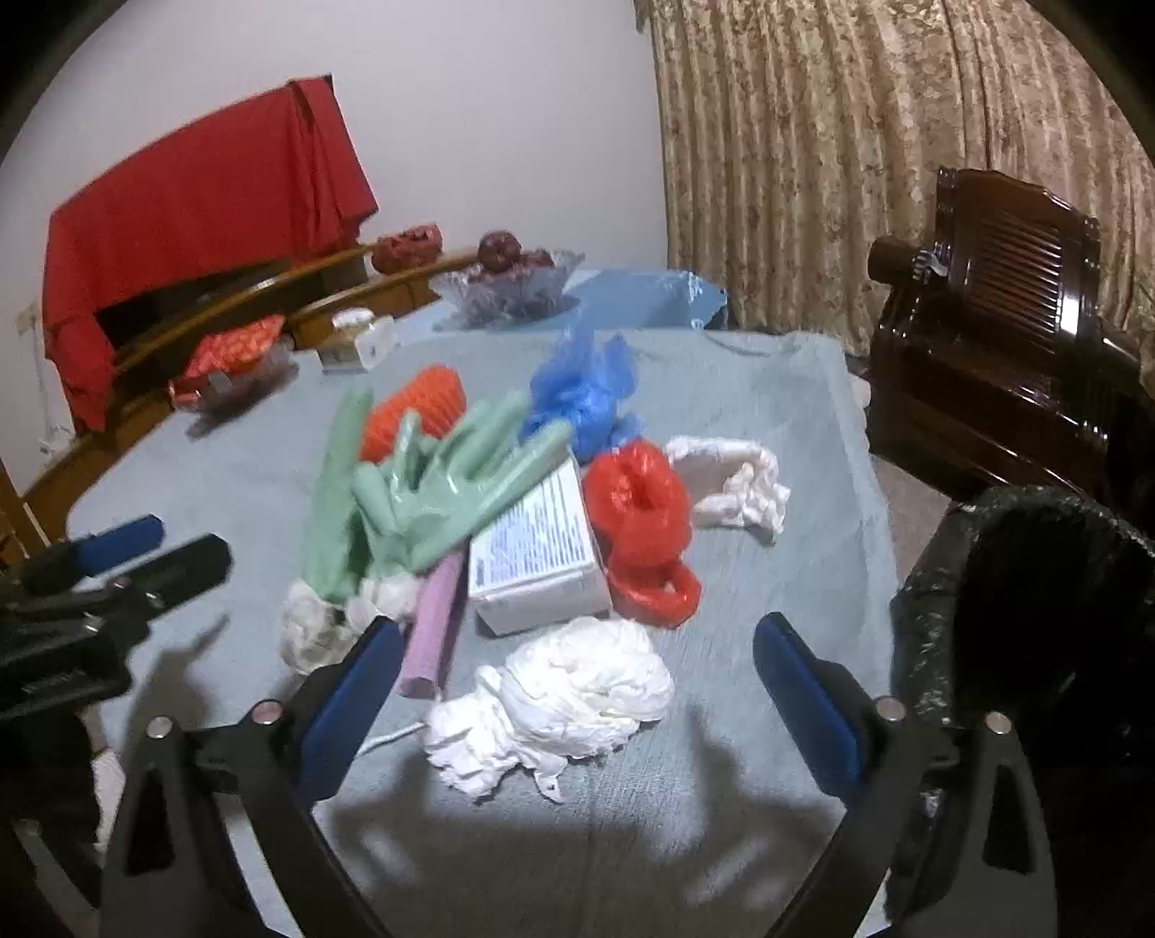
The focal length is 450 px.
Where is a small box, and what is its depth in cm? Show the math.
Location: (535, 565)
Opposite edges: (469, 565), (591, 534)
Apparent size = √((591 - 469)² + (565 - 534)²) = 126 px
Physical size ≈ 5.5 cm
Distance = focal length · physical size / apparent size = 450 · 5.5 / 126 = 19.6 cm
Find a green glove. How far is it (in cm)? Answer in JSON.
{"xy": [434, 493], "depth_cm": 20.3}
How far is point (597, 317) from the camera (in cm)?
64.0
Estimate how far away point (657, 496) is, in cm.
19.5
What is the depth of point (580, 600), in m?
0.184
